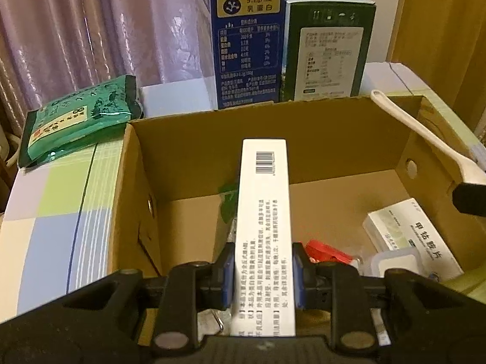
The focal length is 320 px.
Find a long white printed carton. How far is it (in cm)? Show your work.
Position in the image: (265, 216)
Opposite edges: (235, 237), (291, 237)
Size in the image = 291 - 235 = 56 px
Actual size ~ 2.2 cm
Depth = focal length * actual size / size in the image = 320 * 2.2 / 56 = 12.6 cm
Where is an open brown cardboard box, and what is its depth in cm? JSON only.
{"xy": [141, 199], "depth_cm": 27.7}
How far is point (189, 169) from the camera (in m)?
0.349
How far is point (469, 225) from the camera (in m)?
0.286
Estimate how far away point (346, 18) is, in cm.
37.2
